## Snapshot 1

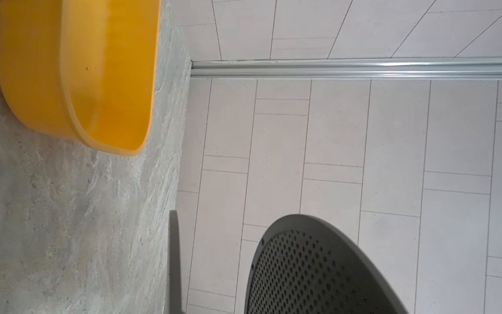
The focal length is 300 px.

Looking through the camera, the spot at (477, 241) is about 78.4 centimeters away.
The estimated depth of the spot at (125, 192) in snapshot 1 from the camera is 40.8 centimeters.
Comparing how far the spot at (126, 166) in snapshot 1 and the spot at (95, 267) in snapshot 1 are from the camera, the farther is the spot at (126, 166) in snapshot 1.
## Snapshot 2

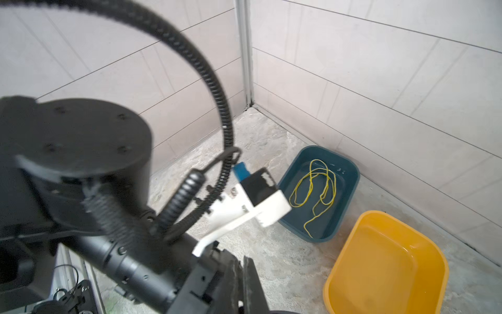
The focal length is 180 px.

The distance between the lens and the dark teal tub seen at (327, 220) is 46.3 centimeters.
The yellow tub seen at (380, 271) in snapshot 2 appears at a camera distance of 39.7 centimeters.
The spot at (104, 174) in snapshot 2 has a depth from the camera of 8.0 centimeters.
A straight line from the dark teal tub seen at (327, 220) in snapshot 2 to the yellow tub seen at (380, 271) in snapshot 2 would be 14.3 centimeters long.
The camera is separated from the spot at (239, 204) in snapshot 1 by 78.9 centimeters.
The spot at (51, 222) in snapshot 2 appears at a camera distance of 10.2 centimeters.
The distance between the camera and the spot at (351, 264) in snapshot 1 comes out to 11.5 centimeters.
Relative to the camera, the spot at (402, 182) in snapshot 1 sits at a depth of 80.5 centimeters.
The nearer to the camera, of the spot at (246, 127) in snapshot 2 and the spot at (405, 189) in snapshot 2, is the spot at (405, 189) in snapshot 2.
